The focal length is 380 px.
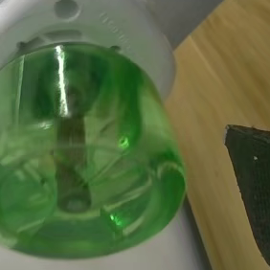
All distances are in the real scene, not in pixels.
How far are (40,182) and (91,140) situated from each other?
1.6 centimetres

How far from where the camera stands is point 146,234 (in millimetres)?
98

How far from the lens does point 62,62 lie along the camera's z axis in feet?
0.285

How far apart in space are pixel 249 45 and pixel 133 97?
387 mm

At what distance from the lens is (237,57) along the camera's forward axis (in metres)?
0.451

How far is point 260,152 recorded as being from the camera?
91mm

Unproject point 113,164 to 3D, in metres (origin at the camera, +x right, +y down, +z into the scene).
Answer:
(-0.005, 0.007, 0.083)

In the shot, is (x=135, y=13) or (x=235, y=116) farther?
(x=235, y=116)

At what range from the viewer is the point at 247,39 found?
0.451 meters

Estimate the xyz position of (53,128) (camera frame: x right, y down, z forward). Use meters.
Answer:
(-0.017, -0.001, 0.078)

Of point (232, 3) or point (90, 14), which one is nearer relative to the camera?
point (90, 14)

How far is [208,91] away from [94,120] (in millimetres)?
406

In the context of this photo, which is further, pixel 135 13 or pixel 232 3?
pixel 232 3

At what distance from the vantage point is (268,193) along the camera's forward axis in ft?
0.291

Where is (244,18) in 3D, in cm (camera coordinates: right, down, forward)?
(12.9, -13.9, 46.9)

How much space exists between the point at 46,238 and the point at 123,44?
0.054 metres

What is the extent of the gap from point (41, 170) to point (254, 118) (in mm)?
345

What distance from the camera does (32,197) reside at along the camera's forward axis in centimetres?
8.7

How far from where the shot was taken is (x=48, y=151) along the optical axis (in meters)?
0.078

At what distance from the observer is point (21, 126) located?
0.079 meters

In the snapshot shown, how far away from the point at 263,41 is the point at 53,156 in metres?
0.394
